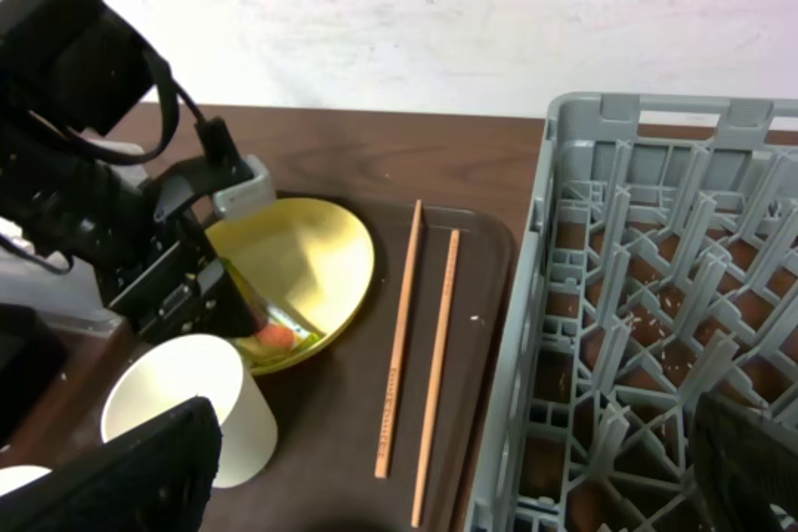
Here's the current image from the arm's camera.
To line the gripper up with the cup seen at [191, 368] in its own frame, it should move 15.3cm to the left and 10.5cm down.
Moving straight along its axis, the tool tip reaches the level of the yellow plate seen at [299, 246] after 33.6cm.
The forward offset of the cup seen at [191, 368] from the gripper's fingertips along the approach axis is 16.1cm.
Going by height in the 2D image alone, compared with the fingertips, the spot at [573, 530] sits lower.
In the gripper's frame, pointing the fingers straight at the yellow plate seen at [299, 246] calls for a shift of 13.7cm to the left and 9.8cm down.
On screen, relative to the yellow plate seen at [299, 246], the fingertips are lower.
